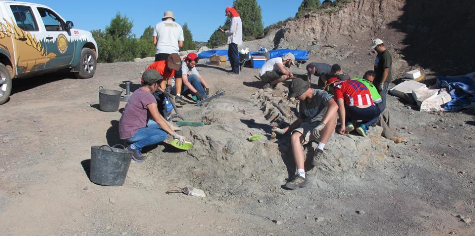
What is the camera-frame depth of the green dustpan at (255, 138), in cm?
519.9
